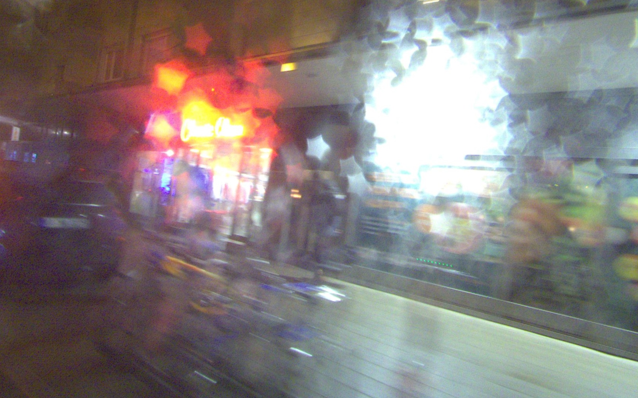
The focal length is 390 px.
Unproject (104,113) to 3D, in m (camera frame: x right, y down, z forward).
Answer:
(-7.58, -2.91, 14.40)

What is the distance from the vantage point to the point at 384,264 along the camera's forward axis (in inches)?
277

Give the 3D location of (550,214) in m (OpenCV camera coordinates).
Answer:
(3.34, 0.21, 5.44)

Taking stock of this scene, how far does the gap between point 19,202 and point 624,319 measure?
7.53 m

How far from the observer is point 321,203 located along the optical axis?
669cm

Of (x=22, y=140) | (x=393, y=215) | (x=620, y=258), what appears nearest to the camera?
(x=620, y=258)

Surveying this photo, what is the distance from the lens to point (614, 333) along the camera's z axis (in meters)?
4.76

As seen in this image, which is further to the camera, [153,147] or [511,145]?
[153,147]

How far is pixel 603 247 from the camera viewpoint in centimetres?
501

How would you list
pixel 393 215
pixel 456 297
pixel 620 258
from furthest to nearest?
pixel 393 215 > pixel 456 297 > pixel 620 258

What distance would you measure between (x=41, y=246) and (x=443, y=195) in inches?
223

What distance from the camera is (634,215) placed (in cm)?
486

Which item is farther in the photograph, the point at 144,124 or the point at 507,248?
the point at 144,124

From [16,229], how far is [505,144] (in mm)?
6583

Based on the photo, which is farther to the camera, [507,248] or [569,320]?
[507,248]

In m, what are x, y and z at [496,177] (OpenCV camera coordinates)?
(2.78, -0.32, 5.97)

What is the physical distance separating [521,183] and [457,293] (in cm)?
190

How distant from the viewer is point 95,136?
15461mm

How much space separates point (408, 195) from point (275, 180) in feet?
11.1

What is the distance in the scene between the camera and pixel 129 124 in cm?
1381

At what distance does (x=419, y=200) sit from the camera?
674 cm

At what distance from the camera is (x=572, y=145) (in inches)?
211

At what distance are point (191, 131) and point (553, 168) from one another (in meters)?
8.99
